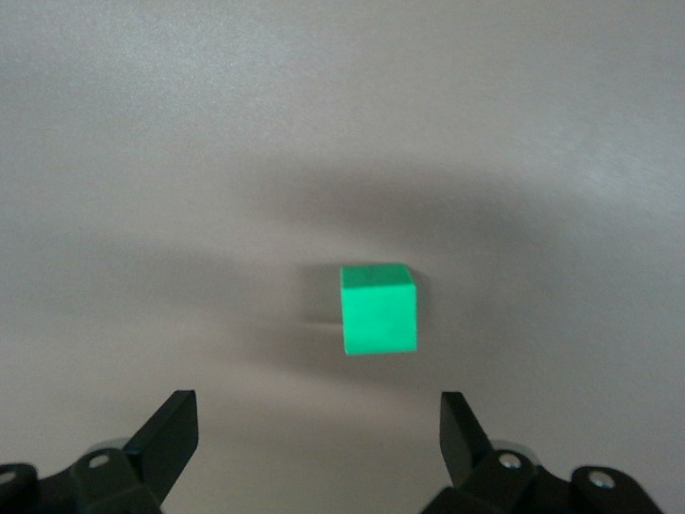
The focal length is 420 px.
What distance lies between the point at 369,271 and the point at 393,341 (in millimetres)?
38

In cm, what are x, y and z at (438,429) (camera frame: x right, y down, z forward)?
(5.4, 9.9, 24.3)

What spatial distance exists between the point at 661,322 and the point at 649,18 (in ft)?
0.497

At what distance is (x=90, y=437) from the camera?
0.810ft

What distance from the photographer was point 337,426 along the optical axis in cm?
24.4

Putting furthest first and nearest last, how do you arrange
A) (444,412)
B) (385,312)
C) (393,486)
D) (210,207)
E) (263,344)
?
(393,486)
(263,344)
(210,207)
(385,312)
(444,412)

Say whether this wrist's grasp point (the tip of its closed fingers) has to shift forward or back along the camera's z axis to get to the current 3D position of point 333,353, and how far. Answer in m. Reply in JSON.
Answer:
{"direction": "forward", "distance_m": 0.069}

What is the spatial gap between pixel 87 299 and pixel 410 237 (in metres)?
0.177

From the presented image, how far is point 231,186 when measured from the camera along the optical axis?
20.5 centimetres

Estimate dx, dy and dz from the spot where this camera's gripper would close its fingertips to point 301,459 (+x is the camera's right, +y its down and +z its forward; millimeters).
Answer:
(-17, 58, 85)

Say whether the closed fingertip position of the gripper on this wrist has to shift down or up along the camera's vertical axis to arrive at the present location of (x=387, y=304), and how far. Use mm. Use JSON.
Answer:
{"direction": "up", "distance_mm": 43}

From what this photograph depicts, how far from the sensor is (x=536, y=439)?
0.241 metres

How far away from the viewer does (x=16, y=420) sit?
0.243 m

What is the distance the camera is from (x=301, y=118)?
0.651ft

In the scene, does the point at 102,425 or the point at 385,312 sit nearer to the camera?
the point at 385,312

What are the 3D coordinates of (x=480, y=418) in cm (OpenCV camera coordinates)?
(7.8, 9.1, 24.1)

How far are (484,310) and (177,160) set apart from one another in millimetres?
176

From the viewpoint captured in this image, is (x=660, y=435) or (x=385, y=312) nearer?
(x=385, y=312)

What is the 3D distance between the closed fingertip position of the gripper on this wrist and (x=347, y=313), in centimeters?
4.6

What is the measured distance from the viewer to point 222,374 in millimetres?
235

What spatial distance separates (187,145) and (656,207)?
9.26 inches

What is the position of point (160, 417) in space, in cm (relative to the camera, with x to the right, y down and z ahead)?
(-5.8, 4.8, 12.8)

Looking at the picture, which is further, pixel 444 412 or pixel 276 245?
pixel 276 245

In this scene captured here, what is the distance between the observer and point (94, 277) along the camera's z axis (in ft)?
0.721

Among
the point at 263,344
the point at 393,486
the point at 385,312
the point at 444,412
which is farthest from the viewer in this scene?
the point at 393,486

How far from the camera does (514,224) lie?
0.209 metres

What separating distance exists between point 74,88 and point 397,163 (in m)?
0.158
